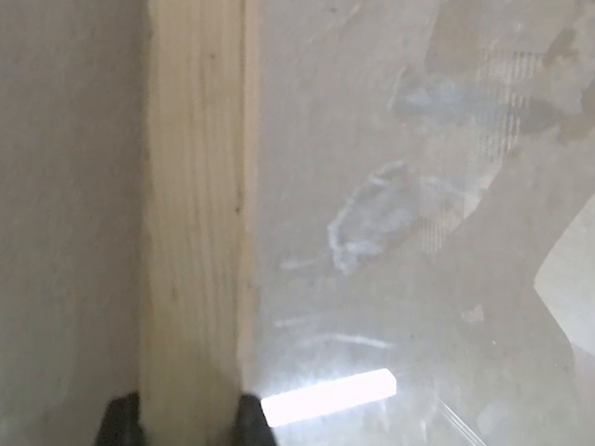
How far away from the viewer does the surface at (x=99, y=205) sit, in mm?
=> 94 millimeters
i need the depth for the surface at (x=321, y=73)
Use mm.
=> 100 millimeters
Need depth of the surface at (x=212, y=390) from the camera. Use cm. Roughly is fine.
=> 9 centimeters
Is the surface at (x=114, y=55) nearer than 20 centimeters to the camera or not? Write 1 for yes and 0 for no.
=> 1
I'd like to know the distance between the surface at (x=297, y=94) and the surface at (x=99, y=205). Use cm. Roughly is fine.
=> 4 centimeters
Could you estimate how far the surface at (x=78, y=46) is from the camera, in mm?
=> 86 millimeters
